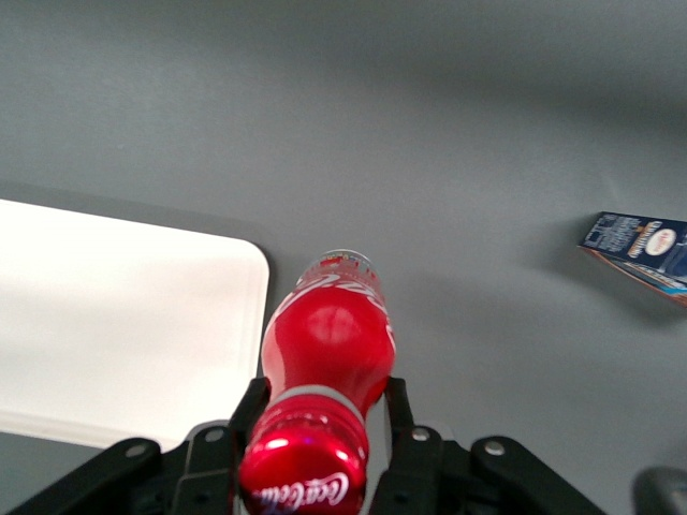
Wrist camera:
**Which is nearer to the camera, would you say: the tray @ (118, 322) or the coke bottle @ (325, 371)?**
Weighing the tray @ (118, 322) against the coke bottle @ (325, 371) for camera distance, the nearer is the coke bottle.

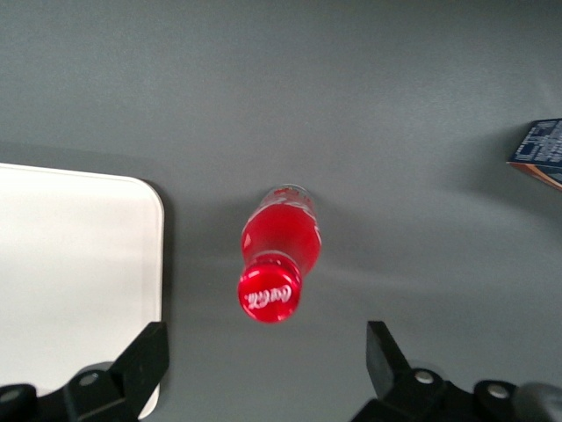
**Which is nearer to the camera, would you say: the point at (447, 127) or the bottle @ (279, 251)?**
Weighing the point at (447, 127) against the bottle @ (279, 251) for camera distance, the nearer is the bottle @ (279, 251).

